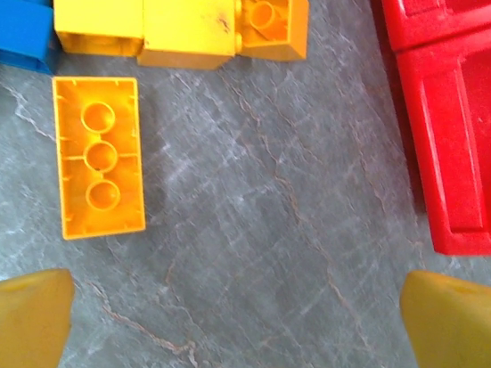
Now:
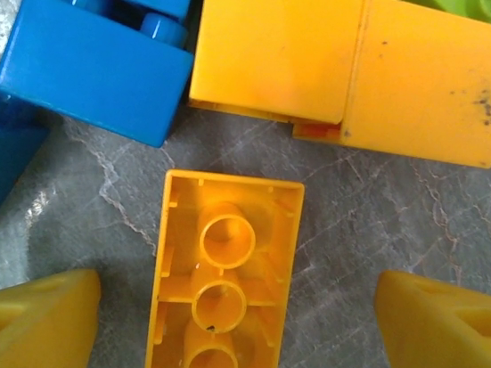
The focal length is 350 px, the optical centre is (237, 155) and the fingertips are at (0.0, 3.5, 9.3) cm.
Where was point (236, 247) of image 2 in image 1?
[107, 124]
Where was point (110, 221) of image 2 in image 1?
[26, 131]
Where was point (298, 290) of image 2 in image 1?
[161, 161]
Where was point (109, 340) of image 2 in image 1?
[40, 210]
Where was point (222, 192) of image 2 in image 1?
[93, 95]
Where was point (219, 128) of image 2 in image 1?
[89, 64]
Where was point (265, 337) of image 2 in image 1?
[132, 172]
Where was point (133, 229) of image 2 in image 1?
[43, 134]
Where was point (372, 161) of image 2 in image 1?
[193, 75]
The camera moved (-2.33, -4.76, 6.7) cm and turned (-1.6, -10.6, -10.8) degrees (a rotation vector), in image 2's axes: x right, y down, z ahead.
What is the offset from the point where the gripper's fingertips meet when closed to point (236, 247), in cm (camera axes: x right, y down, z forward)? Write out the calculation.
In image 1: (107, 124)
Lens distortion: small
With the camera's turn undone = (107, 124) rotated by (1.6, 10.6, 10.8) degrees = (185, 99)
Shift in y = 99 − 247 = -148 px
Pixels from centre = 99 − 155 = -56 px
Depth = (focal length × move down − pixels from centre × move ahead) / shift = (350 × (-4.76) − (-56) × 6.7) / (-148) = (-1666 − (-375.2)) / (-148) = -1290.8 / (-148) = 8.7 cm
Right of the camera = (x − centre x) × depth / focal length = (236 − 237) × 8.7 / 350 = 0.0 cm
Down from the camera = (y − centre y) × depth / focal length = (247 − 155) × 8.7 / 350 = 2.3 cm
From the fingertips = (right, down, depth) − fingertips = (0.0, 2.3, 8.7) − (0.0, 3.5, 9.3) = (0.0, -1.2, -0.6) cm
Between the fingers? maybe
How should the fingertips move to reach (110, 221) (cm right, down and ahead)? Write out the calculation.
In image 1: (26, 131)
Lens distortion: small
With the camera's turn undone = (26, 131) rotated by (1.6, 10.6, 10.8) degrees = (114, 93)
Shift in y = 93 − 221 = -128 px
Pixels from centre = 93 − 155 = -62 px
Depth = (focal length × move down − pixels from centre × move ahead) / shift = (350 × (-4.76) − (-62) × 6.7) / (-128) = (-1666 − (-415.4)) / (-128) = -1250.6 / (-128) = 9.8 cm
Right of the camera = (x − centre x) × depth / focal length = (110 − 237) × 9.8 / 350 = -3.6 cm
Down from the camera = (y − centre y) × depth / focal length = (221 − 155) × 9.8 / 350 = 1.8 cm
From the fingertips = (right, down, depth) − fingertips = (-3.6, 1.8, 9.8) − (0.0, 3.5, 9.3) = (-3.6, -1.7, 0.5) cm
Between the fingers? maybe
